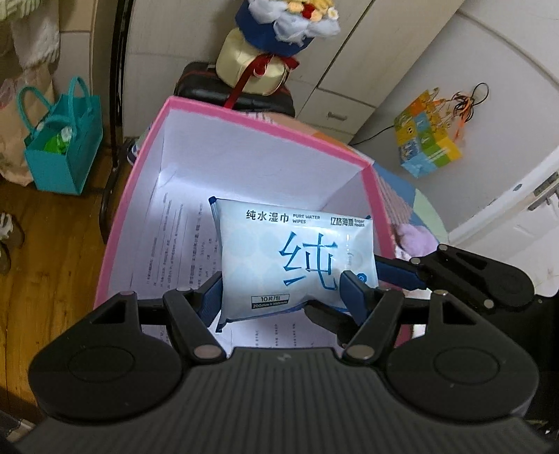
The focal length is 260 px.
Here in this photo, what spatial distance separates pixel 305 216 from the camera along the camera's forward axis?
0.540 feet

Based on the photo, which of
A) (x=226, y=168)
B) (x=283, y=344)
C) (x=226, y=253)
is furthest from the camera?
(x=226, y=168)

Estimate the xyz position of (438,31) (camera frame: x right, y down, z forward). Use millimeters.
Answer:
(639, -748, 716)

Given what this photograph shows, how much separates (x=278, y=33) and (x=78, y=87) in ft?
2.184

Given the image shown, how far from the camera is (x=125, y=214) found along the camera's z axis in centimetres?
13.6

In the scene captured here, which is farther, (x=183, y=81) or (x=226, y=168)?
(x=183, y=81)

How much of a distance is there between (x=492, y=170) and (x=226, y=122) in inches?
31.95

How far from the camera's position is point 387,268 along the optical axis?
0.548 feet

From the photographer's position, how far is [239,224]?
5.88 inches

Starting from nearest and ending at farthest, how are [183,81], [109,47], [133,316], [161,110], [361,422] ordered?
[361,422], [133,316], [161,110], [183,81], [109,47]

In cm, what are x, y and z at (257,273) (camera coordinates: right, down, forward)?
(-1.4, 3.2, 14.3)

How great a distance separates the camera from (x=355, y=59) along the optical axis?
83.4cm

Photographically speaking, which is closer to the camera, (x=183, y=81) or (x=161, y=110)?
(x=161, y=110)

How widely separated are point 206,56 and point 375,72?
0.654 meters

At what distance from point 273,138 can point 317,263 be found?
0.126 meters

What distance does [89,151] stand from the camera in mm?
683

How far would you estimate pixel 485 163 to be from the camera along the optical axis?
2.080ft

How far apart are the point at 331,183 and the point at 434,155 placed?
2.101 feet

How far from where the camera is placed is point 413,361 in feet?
0.172

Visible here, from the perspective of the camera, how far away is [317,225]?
165mm

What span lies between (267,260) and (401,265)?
92 mm

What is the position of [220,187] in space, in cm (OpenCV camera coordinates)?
(-6.9, -3.2, 28.5)

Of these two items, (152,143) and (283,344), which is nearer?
(152,143)
